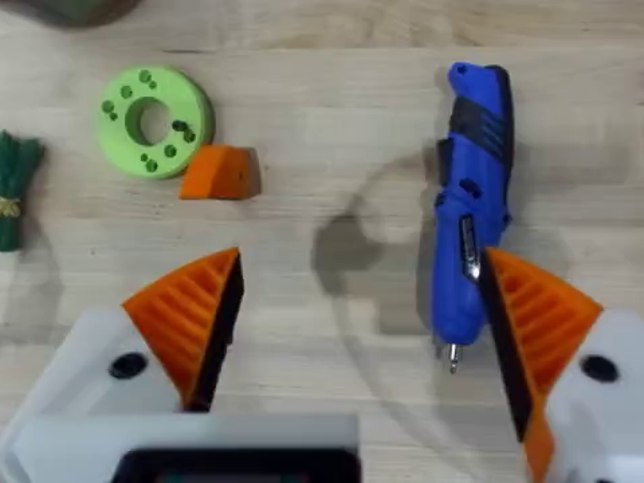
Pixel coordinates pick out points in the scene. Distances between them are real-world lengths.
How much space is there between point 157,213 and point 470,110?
0.261 meters

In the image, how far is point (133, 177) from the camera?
41.5 cm

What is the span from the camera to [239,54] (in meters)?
0.394

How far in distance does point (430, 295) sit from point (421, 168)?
0.102 meters

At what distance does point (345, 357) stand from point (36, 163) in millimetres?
304

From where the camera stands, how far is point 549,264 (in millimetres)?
373

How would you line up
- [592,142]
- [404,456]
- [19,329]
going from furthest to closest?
[19,329] → [404,456] → [592,142]

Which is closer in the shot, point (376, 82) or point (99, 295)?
point (376, 82)

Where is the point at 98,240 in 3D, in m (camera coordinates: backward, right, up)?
(-0.425, -0.187, 0.001)

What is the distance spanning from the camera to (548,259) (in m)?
0.373

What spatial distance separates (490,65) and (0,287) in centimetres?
44.9

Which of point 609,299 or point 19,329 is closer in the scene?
point 609,299

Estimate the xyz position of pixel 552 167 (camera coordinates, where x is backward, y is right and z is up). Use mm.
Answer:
(-367, 177, 57)

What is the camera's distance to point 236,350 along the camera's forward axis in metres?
0.416

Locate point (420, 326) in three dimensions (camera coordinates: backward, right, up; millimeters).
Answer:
(-392, 80, -69)

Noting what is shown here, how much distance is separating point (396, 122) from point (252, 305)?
188mm

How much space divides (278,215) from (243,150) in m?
0.059

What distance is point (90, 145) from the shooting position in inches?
16.48

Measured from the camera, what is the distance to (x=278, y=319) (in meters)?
0.409

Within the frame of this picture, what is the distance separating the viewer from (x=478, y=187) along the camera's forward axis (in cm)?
33.8

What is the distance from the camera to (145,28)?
1.324ft

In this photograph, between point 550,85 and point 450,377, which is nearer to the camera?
point 550,85

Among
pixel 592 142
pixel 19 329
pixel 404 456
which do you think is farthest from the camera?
pixel 19 329
